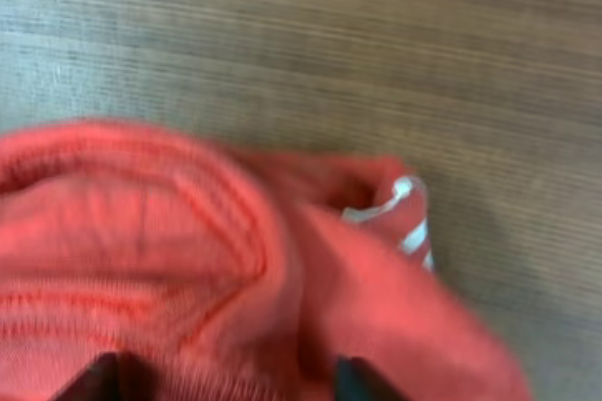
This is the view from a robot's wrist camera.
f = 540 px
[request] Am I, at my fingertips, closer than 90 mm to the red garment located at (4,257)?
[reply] Yes.
